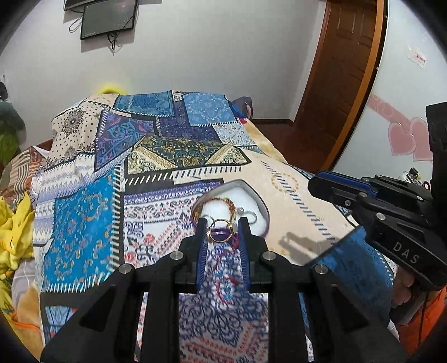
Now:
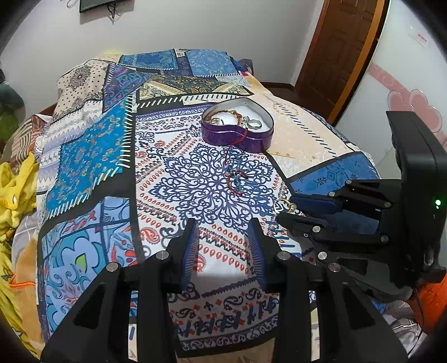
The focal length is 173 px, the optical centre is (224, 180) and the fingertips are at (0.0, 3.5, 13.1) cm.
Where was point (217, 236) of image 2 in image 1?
[205, 349]
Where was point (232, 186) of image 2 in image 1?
[222, 294]
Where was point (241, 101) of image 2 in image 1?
[236, 183]
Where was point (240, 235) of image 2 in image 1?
[225, 345]
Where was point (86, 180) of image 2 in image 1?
[80, 266]
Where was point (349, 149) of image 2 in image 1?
[350, 225]
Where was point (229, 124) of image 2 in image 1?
[220, 226]
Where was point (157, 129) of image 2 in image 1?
[146, 217]
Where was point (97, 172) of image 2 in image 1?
[90, 270]
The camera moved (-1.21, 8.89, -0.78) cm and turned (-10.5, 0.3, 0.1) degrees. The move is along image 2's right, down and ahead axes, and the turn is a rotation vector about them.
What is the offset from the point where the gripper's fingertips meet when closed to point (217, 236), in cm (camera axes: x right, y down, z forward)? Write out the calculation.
In image 1: (205, 349)
Lens distortion: too large to triangulate
Estimated depth ≈ 13.4 cm
Right of the camera ≈ -0.6 cm
Down from the camera ≈ 4.5 cm
From the fingertips = (right, down, depth) - fingertips = (-0.6, 4.5, 13.4) - (0.0, 3.5, 13.1) = (-0.6, 1.0, 0.3) cm
Between the fingers? maybe
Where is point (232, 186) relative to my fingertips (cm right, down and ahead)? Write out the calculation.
In image 1: (222, 294)
Lens distortion: too large to triangulate
Estimated depth ≈ 19.0 cm
Right of the camera = (x - centre x) × depth / focal length = (232 - 224) × 19.0 / 173 = 0.9 cm
Down from the camera = (y - centre y) × depth / focal length = (186 - 180) × 19.0 / 173 = 0.7 cm
From the fingertips = (right, down, depth) - fingertips = (0.9, 0.7, 19.0) - (0.0, 3.5, 13.1) = (0.9, -2.8, 5.9) cm
Between the fingers? no
